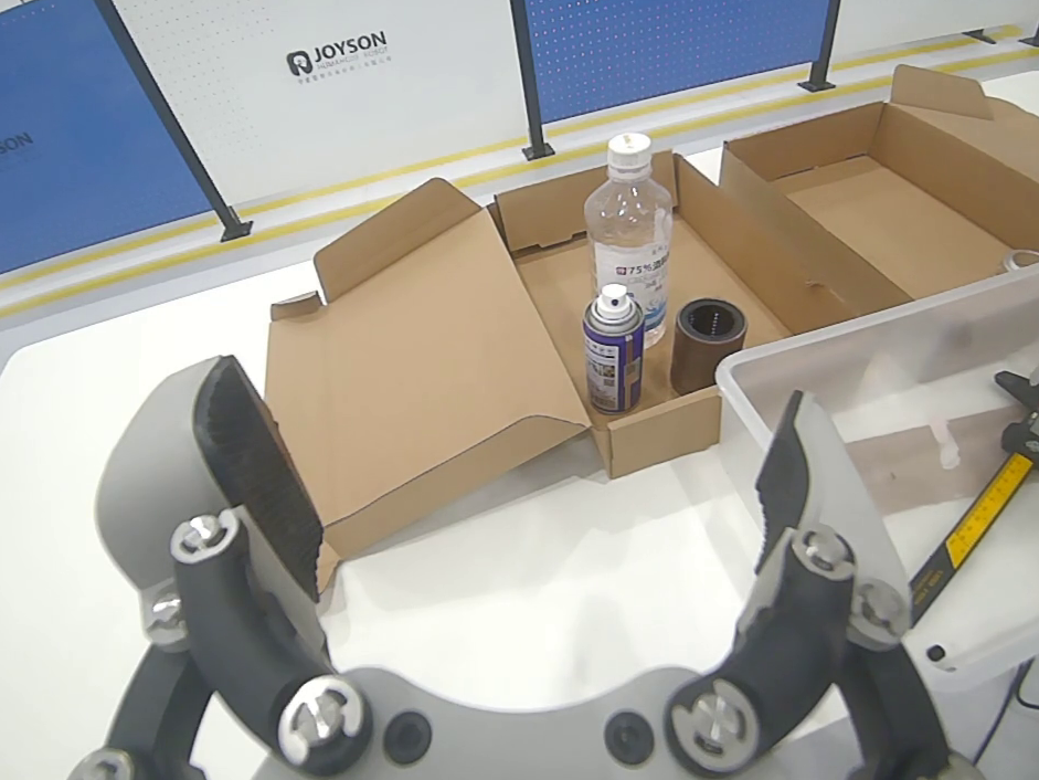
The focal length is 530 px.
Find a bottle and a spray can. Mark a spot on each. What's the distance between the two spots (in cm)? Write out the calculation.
Bottle: at (628, 213), depth: about 38.1 cm
Spray can: at (613, 323), depth: about 36.9 cm
Difference in the image plane: about 8.1 cm
Depth difference = 38.1 - 36.9 = 1.2 cm
Total distance = sqrt(difference in the image plane^2 + depth difference^2) = sqrt(8.1^2 + 1.2^2) = 8.2 cm
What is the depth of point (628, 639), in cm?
32.2
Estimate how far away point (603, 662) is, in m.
0.316
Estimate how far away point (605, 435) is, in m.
0.358
